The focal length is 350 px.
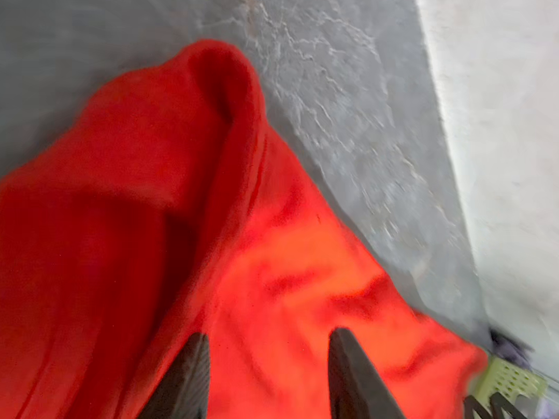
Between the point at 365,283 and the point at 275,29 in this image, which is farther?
the point at 365,283

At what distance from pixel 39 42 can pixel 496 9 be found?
0.732ft

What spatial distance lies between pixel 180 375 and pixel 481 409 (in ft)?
1.663

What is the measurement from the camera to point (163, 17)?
0.281 feet

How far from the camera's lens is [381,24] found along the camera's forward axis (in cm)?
15.8

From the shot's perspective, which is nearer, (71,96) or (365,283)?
(71,96)

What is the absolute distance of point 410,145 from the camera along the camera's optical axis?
216 millimetres

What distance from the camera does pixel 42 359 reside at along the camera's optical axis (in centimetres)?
8.9

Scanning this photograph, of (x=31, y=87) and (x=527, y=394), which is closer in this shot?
(x=31, y=87)

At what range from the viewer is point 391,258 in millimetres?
240

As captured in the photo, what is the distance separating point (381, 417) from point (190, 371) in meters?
0.040

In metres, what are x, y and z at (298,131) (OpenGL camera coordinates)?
(0.007, 0.030, -0.137)

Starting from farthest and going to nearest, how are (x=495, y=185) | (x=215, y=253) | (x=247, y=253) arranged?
(x=495, y=185), (x=247, y=253), (x=215, y=253)

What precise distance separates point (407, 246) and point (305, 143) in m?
0.146

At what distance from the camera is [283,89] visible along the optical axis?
0.408ft

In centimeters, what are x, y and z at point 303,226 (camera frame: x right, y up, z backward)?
(1.0, -0.6, -14.8)

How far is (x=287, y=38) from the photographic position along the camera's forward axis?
11.9cm

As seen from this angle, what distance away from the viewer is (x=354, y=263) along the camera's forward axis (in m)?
0.191

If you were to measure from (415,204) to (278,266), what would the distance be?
0.448ft

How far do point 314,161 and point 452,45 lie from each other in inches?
5.69

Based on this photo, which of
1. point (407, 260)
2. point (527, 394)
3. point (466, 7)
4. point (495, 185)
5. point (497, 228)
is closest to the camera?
point (466, 7)

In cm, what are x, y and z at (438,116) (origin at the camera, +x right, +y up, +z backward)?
(10.8, 6.0, -23.5)

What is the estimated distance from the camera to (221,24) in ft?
0.322
